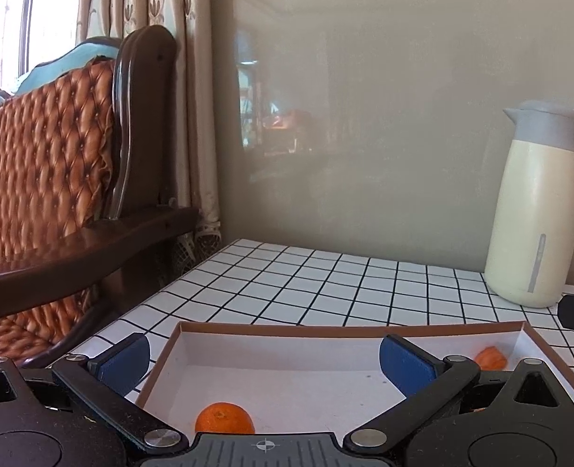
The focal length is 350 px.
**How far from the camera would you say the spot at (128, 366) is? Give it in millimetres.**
108 millimetres

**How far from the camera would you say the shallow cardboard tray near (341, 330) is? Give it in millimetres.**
280 millimetres

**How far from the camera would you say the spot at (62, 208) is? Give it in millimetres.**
515 millimetres

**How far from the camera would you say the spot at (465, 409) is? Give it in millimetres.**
81 millimetres

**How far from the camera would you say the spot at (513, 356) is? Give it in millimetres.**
280 millimetres

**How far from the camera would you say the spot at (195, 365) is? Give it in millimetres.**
287 millimetres

